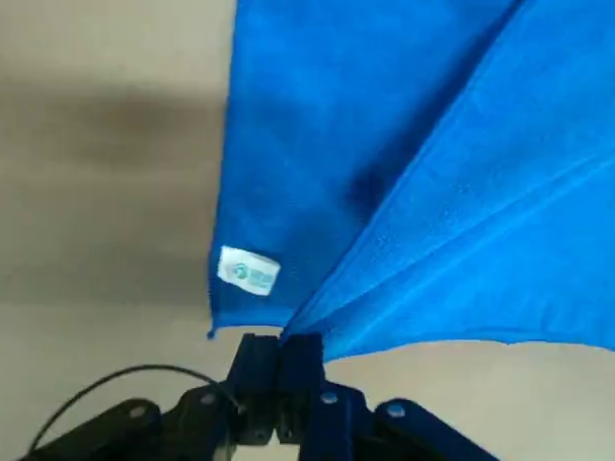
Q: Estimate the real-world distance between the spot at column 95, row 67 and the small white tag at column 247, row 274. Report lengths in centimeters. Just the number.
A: 12.6
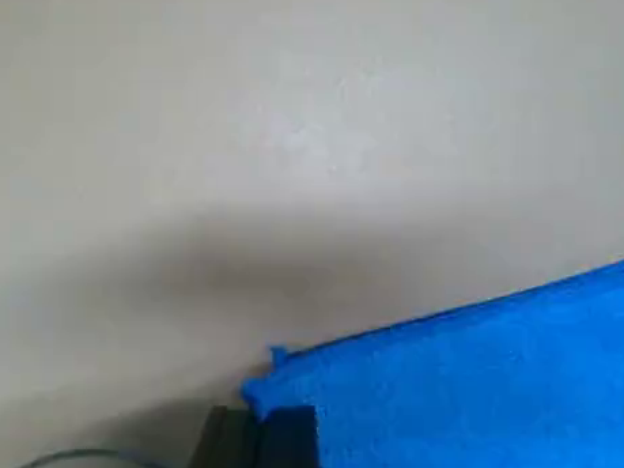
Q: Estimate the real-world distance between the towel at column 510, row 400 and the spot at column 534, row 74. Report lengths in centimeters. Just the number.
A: 11.4
